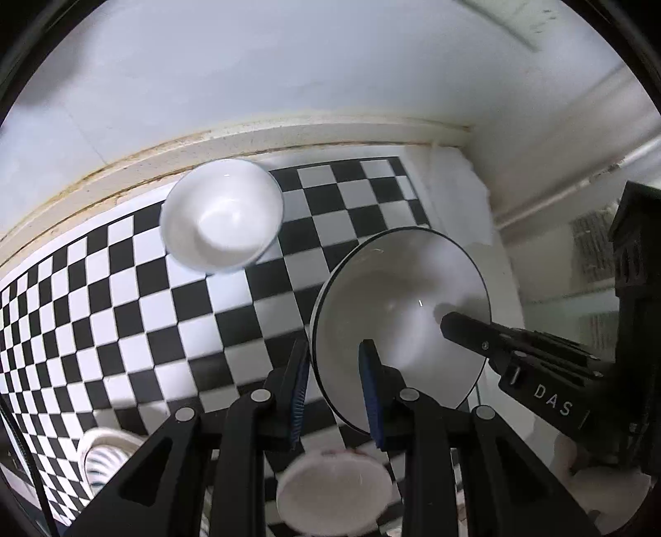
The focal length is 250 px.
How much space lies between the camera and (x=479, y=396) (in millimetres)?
281

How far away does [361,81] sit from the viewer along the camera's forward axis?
0.725 ft

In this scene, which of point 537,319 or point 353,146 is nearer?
point 353,146

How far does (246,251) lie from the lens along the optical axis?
0.828 ft

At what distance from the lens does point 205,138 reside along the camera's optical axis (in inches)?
9.03

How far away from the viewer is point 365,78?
0.216 m

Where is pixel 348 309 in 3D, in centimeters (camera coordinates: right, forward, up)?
(0.9, 15.3, -1.7)

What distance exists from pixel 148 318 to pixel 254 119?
254 mm

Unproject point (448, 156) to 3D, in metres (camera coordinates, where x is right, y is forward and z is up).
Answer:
(0.181, 0.329, 0.194)

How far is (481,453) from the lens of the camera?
0.152 ft

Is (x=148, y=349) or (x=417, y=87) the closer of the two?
(x=148, y=349)

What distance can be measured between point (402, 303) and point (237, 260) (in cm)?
17.1

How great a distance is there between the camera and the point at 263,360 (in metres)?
0.237

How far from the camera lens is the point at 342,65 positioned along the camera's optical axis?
19.1cm

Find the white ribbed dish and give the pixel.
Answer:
(103, 459)

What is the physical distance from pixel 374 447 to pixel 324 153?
36.6cm

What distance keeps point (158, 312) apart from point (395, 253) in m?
0.241

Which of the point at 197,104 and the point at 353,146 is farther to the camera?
the point at 353,146
